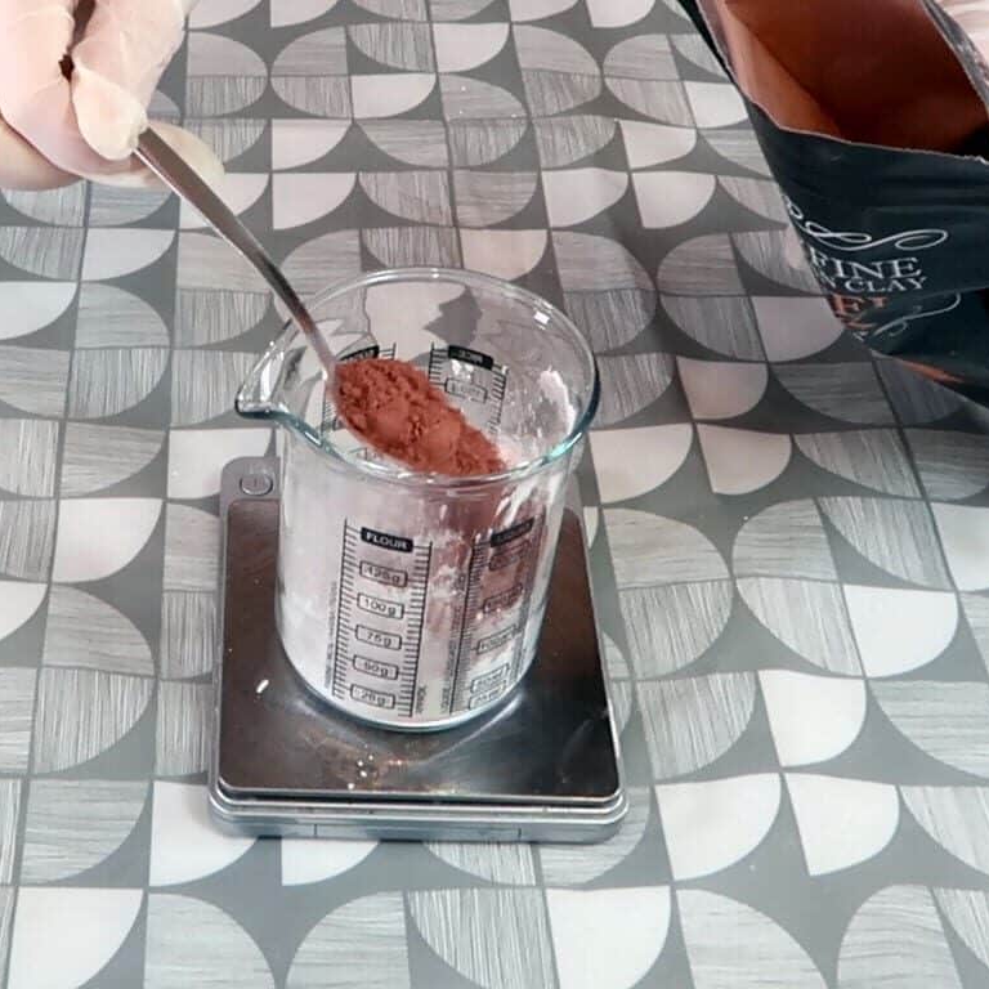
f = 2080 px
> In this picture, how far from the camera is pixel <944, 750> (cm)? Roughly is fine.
Pixel <944, 750> sits about 60 centimetres away.
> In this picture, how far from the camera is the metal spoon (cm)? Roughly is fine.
Somewhere near 54 centimetres.
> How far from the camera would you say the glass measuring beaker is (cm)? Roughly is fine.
Maybe 54 centimetres.
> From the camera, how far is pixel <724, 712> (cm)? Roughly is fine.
That's 61 centimetres.
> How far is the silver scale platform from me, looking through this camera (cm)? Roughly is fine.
The depth is 58 centimetres.
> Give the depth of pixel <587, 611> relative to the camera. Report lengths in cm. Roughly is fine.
Its depth is about 62 centimetres.
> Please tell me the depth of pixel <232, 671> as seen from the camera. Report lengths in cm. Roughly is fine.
Approximately 59 centimetres.
